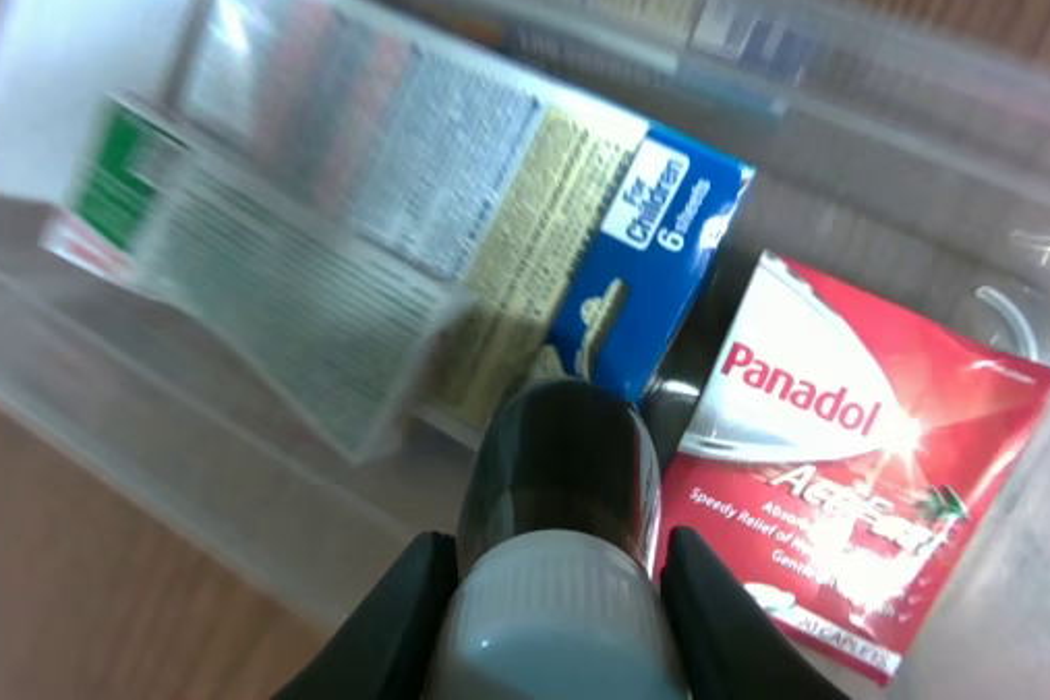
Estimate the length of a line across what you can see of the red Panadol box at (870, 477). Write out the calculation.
Real span: about 6.7 cm
Edges: (702, 393), (972, 528)
Span in pixels = sqrt((972 - 702)^2 + (528 - 393)^2) = 302 px
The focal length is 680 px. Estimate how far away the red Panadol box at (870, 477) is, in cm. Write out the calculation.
Depth = focal length * real span / span in pixels = 680 * 6.7 / 302 = 15.1 cm
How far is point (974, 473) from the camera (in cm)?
15.1
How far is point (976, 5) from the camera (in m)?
0.177
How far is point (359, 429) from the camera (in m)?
0.171
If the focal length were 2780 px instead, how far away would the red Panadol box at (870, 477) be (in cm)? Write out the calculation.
Depth = focal length * real span / span in pixels = 2780 * 6.7 / 302 = 61.7 cm
